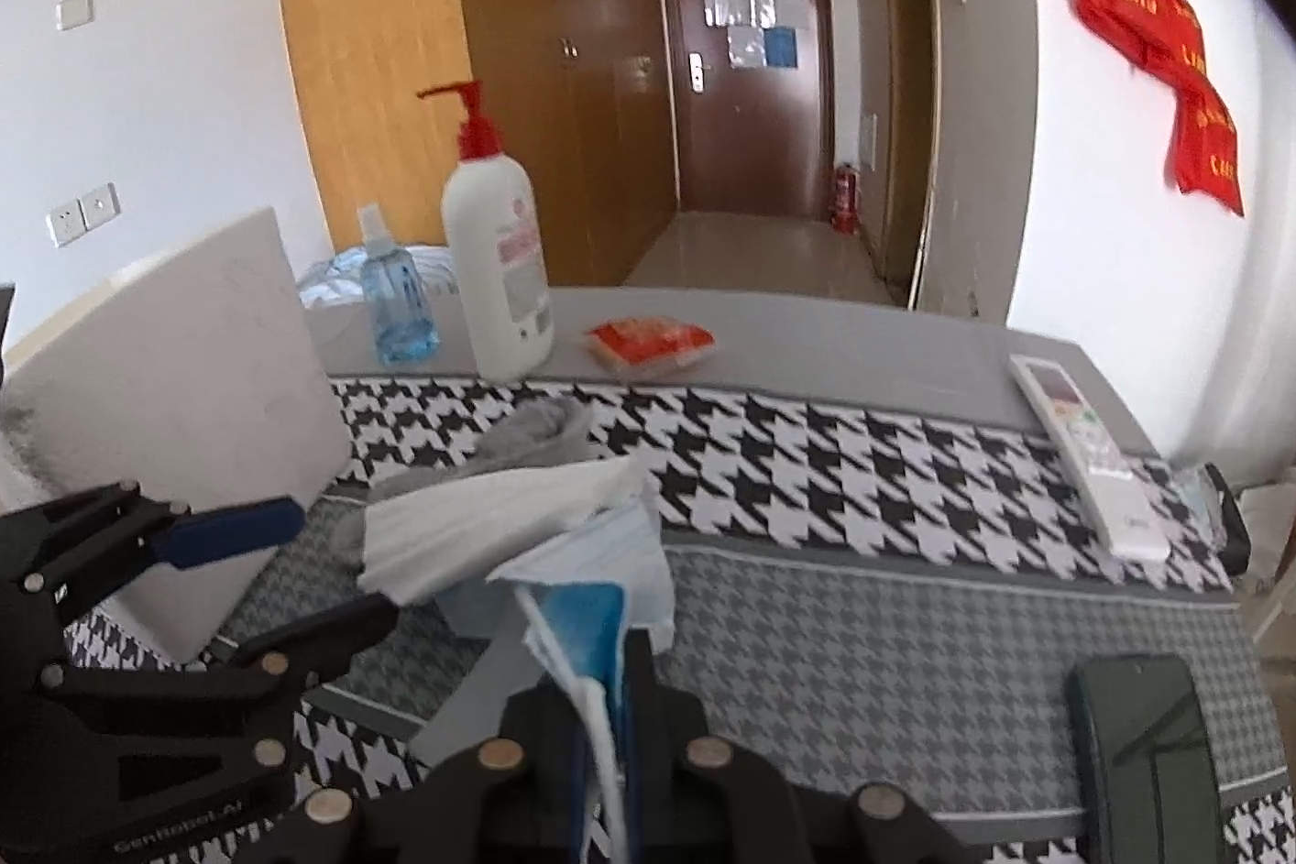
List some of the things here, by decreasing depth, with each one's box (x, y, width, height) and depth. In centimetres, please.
- red fire extinguisher: [830, 164, 29, 71], 290.3 cm
- blue spray bottle: [358, 203, 82, 163], 39.3 cm
- red snack packet: [587, 317, 130, 61], 33.5 cm
- white pump bottle: [420, 82, 134, 299], 29.0 cm
- gray cloth: [331, 397, 261, 174], 26.8 cm

